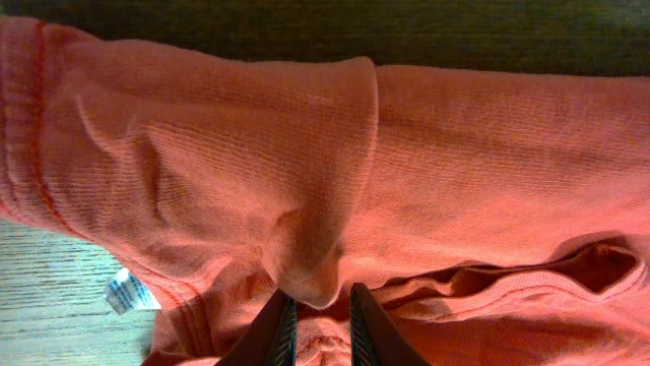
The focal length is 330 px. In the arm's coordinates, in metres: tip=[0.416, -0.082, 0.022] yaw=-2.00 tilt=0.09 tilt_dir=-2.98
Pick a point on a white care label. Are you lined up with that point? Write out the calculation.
White care label: pixel (127, 294)
Where the gripper would land: (322, 300)
Gap right in the image ≈ -0.066 m
Gap up in the image ≈ -0.012 m
Image right, in the arm's axes = (cos(yaw), sin(yaw)) = (cos(-2.00), sin(-2.00)) = (-0.416, -0.909)
Image up, in the arm's axes = (-sin(yaw), cos(yaw)) = (0.909, -0.416)
Move = gap right * image right + gap up * image up = -0.066 * (-0.416, -0.909) + (-0.012) * (0.909, -0.416) = (0.017, 0.065) m
Target = tip + move = (0.416, -0.082) + (0.017, 0.065) = (0.433, -0.017) m
Distance to move = sqrt(0.017^2 + 0.065^2) = 0.067 m
Lined up (within 0.02 m)? 0.067 >= 0.02, so no
